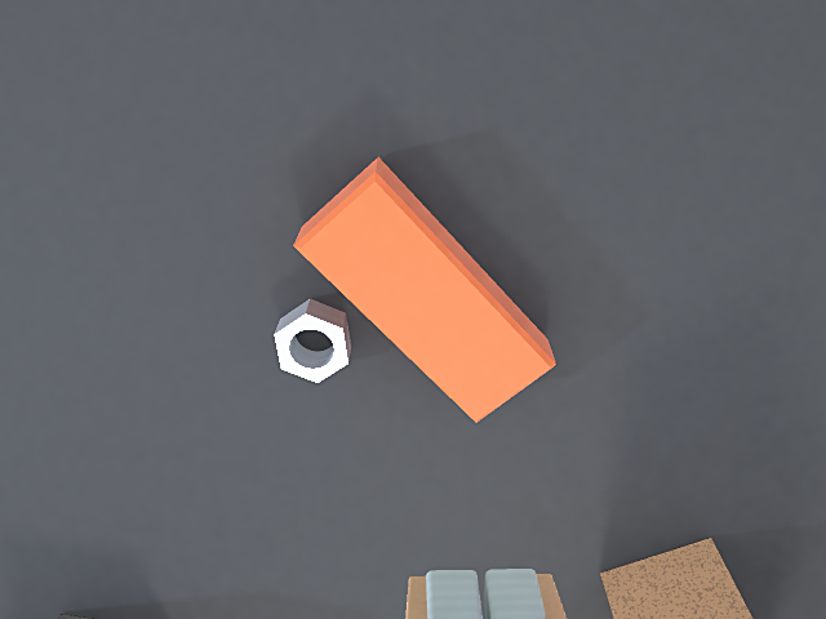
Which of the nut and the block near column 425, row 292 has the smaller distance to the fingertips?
block
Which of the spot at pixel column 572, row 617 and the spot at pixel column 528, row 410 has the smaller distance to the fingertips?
spot at pixel column 528, row 410
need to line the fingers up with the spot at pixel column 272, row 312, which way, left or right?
left
